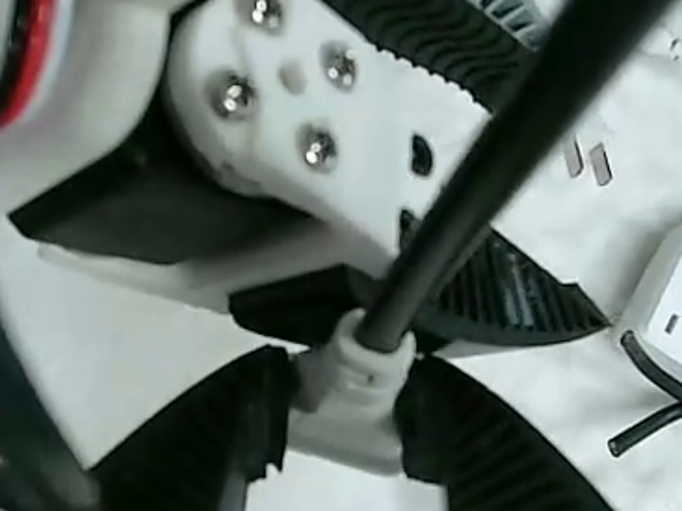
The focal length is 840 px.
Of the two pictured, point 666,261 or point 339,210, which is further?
point 666,261

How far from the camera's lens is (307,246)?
0.12m

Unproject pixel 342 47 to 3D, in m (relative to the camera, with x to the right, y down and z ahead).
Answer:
(0.000, -0.027, 0.109)

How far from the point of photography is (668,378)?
26.3 cm

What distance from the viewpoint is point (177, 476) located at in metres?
0.10

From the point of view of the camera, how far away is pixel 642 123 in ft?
1.02

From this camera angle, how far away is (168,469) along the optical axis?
0.10 meters

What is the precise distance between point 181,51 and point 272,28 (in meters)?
0.01

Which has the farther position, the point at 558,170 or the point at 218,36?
the point at 558,170

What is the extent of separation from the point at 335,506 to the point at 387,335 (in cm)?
15.0

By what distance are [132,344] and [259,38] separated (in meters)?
0.18

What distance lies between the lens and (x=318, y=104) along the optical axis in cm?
10.5

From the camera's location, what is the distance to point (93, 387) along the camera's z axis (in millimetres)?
253

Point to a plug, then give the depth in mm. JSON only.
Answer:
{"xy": [355, 407], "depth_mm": 127}

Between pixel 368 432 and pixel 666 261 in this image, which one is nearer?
pixel 368 432

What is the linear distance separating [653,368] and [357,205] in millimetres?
183

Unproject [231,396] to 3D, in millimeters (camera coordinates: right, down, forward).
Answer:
(-16, 20, 120)

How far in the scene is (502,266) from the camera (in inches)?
6.00
